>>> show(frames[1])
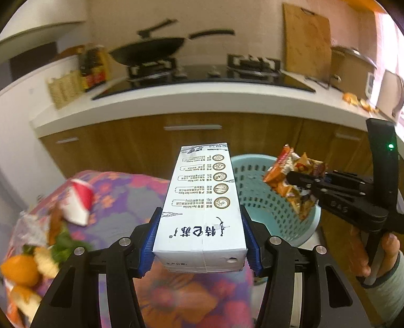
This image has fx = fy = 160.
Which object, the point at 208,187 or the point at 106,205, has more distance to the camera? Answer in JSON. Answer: {"estimate": "point at 106,205"}
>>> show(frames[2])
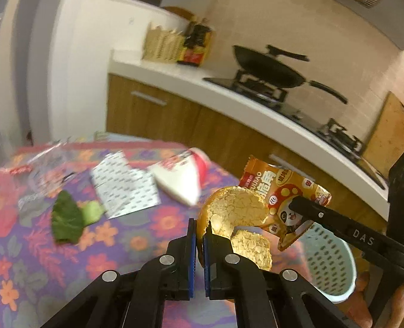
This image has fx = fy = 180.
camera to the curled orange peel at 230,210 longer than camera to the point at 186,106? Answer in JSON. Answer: {"estimate": false}
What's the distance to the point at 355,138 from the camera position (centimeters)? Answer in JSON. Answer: {"estimate_cm": 51.1}
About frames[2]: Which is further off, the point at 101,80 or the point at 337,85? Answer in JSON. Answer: {"estimate": "point at 337,85"}
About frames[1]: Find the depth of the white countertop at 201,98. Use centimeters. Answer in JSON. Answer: {"estimate_cm": 34.3}
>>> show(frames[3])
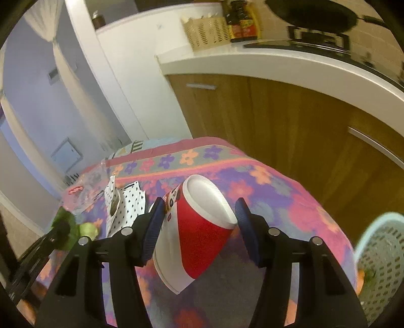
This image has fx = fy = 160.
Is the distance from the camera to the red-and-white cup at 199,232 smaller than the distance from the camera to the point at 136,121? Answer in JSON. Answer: {"estimate": true}
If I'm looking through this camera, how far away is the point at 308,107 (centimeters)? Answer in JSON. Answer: {"estimate_cm": 22.0}
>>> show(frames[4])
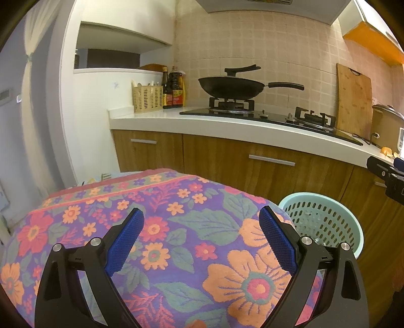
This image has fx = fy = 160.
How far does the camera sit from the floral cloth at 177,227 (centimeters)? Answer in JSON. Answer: {"estimate_cm": 22.2}
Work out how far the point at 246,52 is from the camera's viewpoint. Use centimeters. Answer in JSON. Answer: {"estimate_cm": 76.0}
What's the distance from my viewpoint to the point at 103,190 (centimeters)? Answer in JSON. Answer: {"estimate_cm": 29.8}
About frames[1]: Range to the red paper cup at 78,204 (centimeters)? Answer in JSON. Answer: {"estimate_cm": 21.4}
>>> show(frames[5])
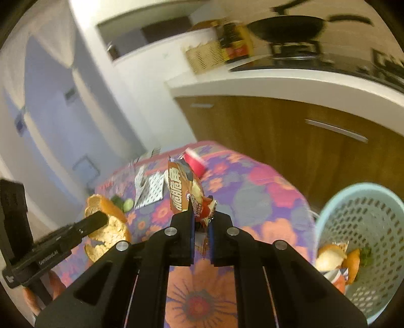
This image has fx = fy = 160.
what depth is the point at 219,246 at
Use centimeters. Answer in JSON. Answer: {"estimate_cm": 7.2}
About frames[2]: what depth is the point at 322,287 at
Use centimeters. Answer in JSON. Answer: {"estimate_cm": 35.1}
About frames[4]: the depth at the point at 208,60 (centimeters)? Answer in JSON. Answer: {"estimate_cm": 87.1}
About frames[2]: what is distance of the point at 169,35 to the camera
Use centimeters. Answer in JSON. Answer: {"estimate_cm": 62.2}
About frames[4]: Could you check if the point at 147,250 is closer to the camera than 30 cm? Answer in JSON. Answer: {"estimate": true}
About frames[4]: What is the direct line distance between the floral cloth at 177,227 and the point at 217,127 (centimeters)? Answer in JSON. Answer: {"estimate_cm": 31.5}
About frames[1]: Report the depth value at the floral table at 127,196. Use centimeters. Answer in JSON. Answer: {"estimate_cm": 26.1}
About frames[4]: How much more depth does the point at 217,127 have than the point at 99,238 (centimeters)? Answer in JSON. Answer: {"estimate_cm": 37.9}
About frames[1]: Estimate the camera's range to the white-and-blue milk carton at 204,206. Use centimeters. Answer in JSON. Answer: {"estimate_cm": 10.6}
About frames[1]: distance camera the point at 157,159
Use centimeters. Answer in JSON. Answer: {"estimate_cm": 49.8}
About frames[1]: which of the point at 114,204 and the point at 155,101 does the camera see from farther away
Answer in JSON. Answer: {"estimate": "point at 155,101"}
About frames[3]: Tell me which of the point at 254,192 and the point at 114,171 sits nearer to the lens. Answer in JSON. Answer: {"estimate": "point at 254,192"}
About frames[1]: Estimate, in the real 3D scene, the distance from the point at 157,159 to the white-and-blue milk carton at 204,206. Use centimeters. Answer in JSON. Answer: {"estimate_cm": 41.8}
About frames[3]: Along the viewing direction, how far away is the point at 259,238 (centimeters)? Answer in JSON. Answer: {"estimate_cm": 7.1}
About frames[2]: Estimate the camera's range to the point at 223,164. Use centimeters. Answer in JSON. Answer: {"estimate_cm": 55.0}
